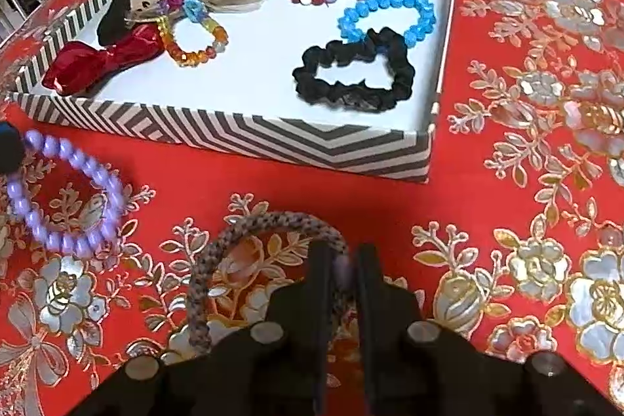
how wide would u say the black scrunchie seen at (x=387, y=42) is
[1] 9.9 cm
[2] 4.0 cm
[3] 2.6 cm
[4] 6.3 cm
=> 4
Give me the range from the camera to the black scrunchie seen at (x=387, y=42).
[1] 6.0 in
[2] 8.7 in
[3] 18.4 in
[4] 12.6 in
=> 2
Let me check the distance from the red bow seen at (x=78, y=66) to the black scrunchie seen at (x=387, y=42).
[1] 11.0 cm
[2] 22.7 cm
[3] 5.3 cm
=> 2
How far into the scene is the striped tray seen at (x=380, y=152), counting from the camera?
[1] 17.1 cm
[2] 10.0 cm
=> 1
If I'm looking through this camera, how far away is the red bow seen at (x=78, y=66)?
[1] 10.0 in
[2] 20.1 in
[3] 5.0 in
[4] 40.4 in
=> 1
